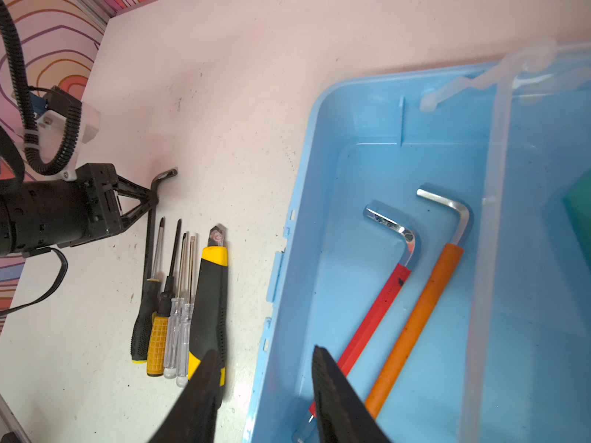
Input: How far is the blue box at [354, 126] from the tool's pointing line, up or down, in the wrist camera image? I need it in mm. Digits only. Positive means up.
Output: +61
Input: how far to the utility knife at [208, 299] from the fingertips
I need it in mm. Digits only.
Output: 170
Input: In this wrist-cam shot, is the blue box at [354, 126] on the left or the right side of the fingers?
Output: right
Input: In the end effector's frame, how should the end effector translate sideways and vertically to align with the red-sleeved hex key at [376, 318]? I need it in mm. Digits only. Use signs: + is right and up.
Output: [+89, -59]
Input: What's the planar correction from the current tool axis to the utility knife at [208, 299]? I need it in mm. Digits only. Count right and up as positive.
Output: [-52, -94]
